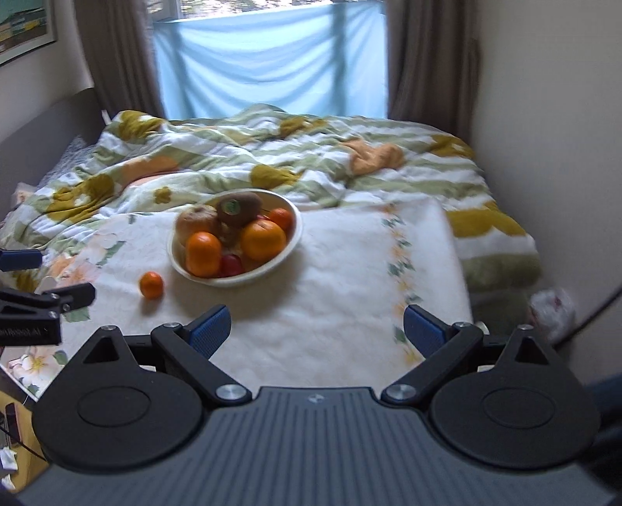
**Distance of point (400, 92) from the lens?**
roughly 124.3 centimeters

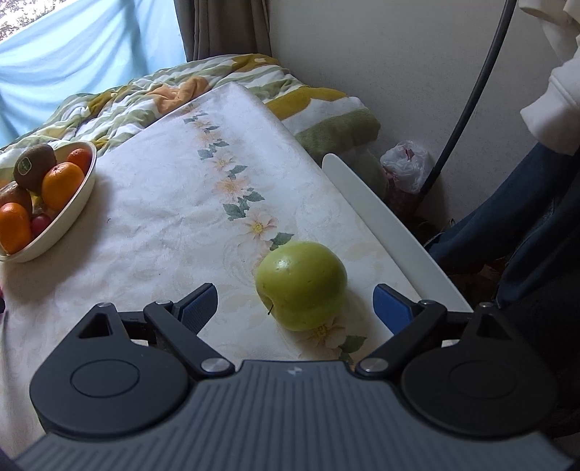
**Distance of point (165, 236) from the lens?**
roughly 21.3 centimeters

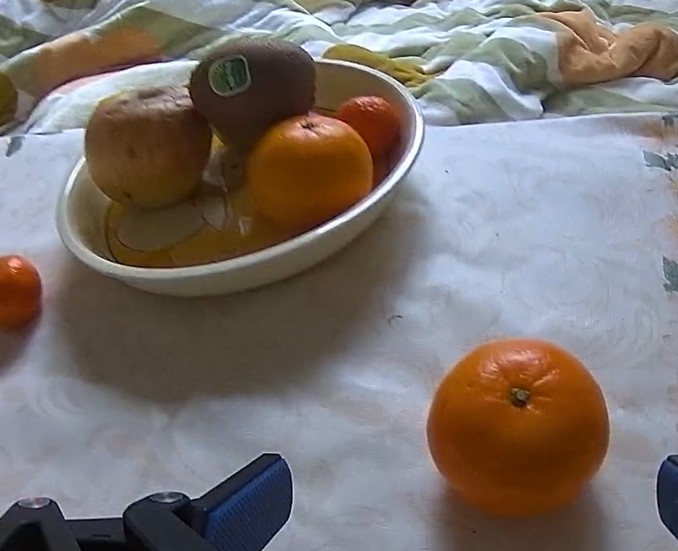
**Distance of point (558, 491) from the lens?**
roughly 16.0 centimeters

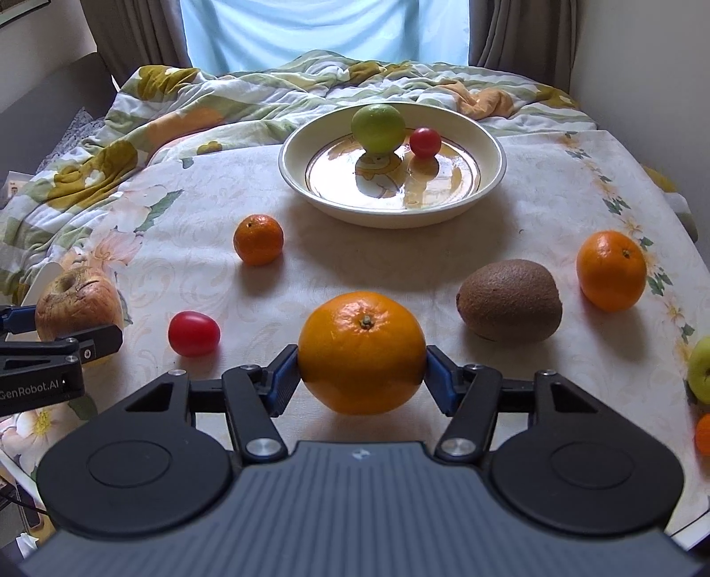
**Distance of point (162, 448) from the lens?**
roughly 5.0 centimeters

